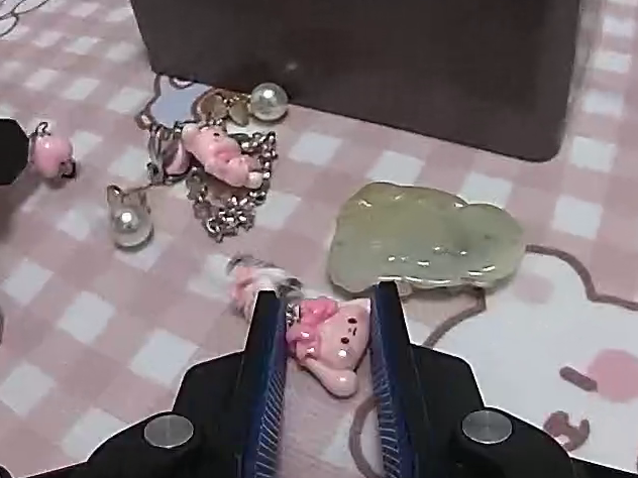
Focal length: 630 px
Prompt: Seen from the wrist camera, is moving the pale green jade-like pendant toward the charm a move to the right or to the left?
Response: Left.

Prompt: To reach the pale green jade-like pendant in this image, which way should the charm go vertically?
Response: Down.

